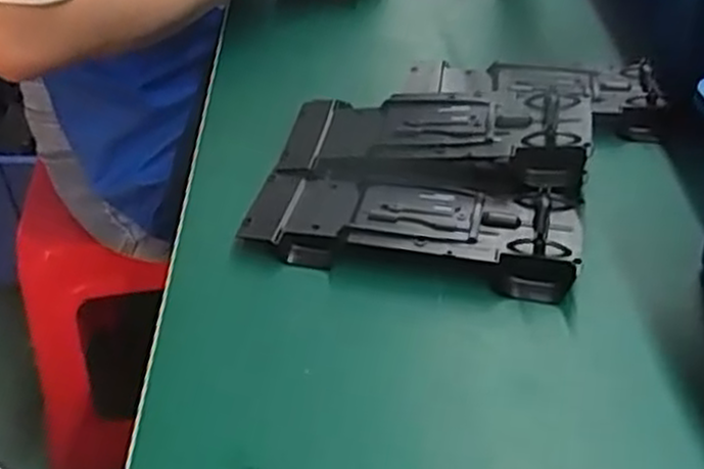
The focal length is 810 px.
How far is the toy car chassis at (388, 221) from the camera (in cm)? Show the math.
Edges: (248, 208), (582, 256)
Actual size ≈ 19.8 cm
Size in pixels = √((582 - 248)² + (256 - 208)²) = 337 px
Distance from the camera = focal length × actual size / size in pixels = 810 × 19.8 / 337 = 47.6 cm
